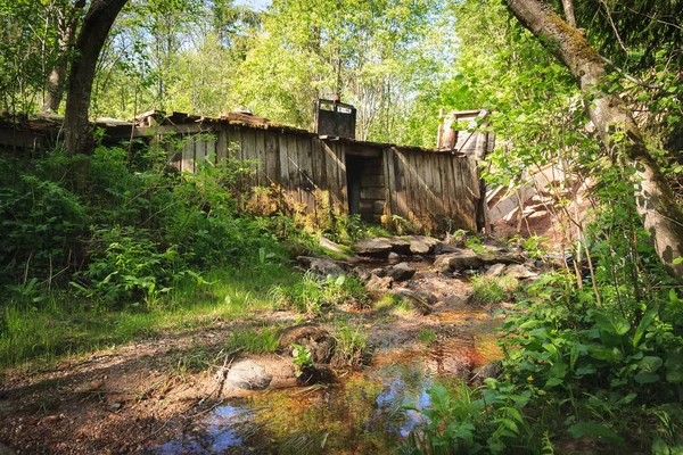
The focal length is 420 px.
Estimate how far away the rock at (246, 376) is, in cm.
310.4
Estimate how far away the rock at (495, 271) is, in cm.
761.1
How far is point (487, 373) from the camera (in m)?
3.158
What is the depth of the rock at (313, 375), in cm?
321.9
